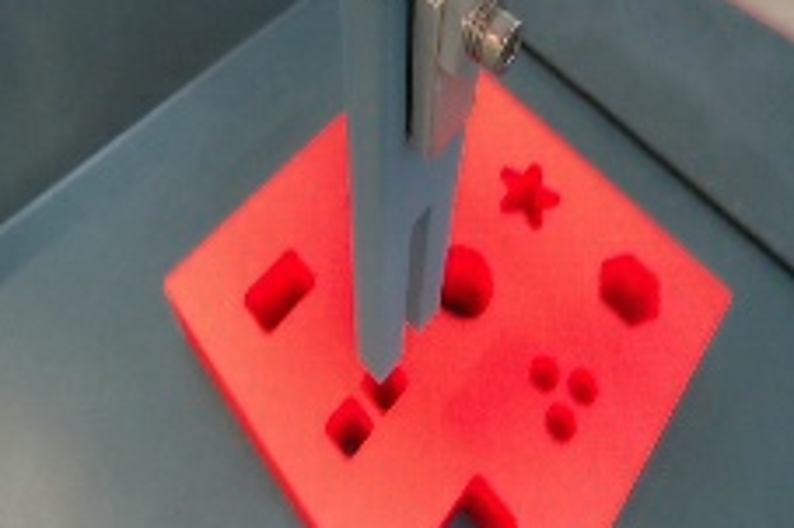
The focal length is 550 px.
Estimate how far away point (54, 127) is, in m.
0.37
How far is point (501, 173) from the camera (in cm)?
34.0
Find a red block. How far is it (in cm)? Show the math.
Pixel: (470, 494)
Endpoints: (304, 515), (623, 196)
Apparent size = √((623 - 304)² + (515 - 196)²) = 451 px
Physical size ≈ 22.7 cm
Distance from the camera = focal length × physical size / apparent size = 550 × 22.7 / 451 = 27.7 cm
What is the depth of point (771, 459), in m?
0.31
